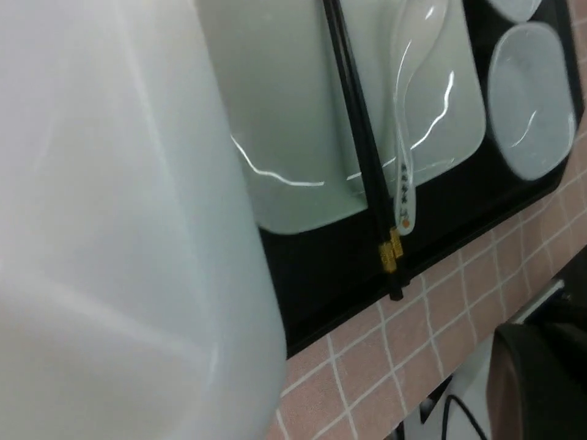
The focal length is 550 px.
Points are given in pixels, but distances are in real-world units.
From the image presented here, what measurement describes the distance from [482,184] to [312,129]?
0.589 feet

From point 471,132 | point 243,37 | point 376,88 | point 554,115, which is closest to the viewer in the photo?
point 243,37

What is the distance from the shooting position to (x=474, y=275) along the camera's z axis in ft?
1.43

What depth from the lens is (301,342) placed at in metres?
0.32

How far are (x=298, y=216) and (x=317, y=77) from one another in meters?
0.08

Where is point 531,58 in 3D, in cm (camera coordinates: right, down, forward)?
(20.5, -13.9, 46.6)

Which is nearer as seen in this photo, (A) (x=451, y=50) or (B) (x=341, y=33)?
(B) (x=341, y=33)

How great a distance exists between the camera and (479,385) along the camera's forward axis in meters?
0.45

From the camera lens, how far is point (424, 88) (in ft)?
1.26

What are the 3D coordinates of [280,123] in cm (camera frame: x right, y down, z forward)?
(-0.7, -5.3, 30.6)

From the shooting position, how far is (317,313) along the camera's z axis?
32.8cm

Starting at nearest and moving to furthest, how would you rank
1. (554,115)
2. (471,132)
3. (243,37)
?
(243,37), (471,132), (554,115)

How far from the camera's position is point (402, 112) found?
0.37 metres

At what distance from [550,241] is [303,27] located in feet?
1.11

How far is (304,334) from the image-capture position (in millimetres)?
320

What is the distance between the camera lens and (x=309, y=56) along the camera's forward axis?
319 millimetres

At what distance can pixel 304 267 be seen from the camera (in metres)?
0.32

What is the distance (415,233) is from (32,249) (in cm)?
24.8

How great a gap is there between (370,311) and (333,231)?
65mm

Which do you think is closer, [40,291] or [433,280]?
[40,291]

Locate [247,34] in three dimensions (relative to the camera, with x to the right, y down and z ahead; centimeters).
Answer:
(-2.4, -9.7, 29.3)

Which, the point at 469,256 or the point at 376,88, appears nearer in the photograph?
the point at 376,88

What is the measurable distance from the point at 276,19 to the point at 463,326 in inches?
10.72
